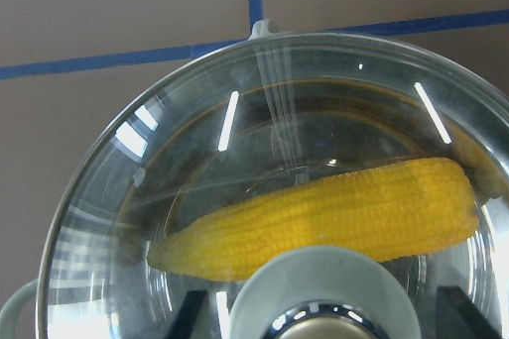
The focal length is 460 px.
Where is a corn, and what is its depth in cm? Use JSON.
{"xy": [410, 207], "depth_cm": 22.9}
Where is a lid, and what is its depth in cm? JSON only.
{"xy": [271, 113], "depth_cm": 25.3}
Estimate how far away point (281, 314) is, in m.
0.15
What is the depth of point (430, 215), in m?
0.23
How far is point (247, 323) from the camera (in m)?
0.15
